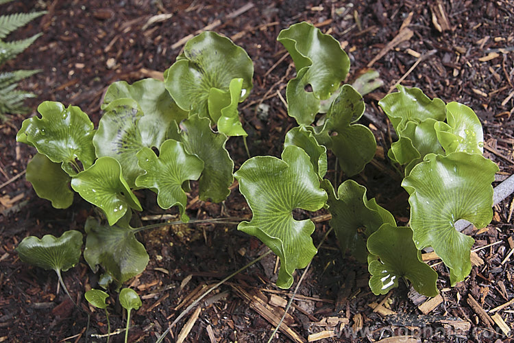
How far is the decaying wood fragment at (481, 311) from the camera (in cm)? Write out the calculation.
Edge pixels: (467, 295), (493, 325)
True size ≈ 2.5 cm
Size in the image = √((493 - 467)² + (325 - 295)²) = 40 px
Focal length ≈ 1080 px
Depth = focal length · true size / size in the image = 1080 · 2.5 / 40 = 67.5 cm
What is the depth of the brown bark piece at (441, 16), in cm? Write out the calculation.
Edge pixels: (436, 0), (447, 30)
True size ≈ 2.3 cm
Size in the image = √((447 - 436)² + (30 - 0)²) = 32 px
Depth = focal length · true size / size in the image = 1080 · 2.3 / 32 = 77.6 cm
